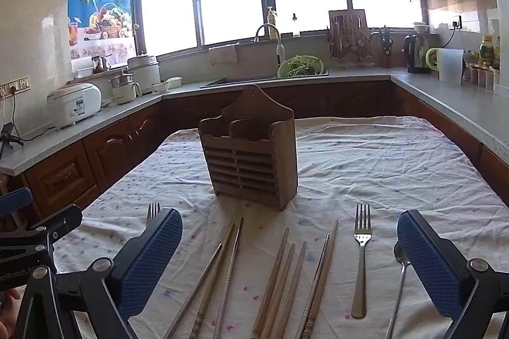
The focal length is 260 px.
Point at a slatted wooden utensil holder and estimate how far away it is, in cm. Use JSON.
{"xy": [249, 145], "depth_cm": 37.6}
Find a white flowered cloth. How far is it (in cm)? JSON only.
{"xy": [391, 164], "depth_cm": 48.7}
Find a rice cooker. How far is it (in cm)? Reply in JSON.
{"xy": [71, 103], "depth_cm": 101.6}
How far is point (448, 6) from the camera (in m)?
1.391
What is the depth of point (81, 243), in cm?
30.5
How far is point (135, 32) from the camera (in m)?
2.096
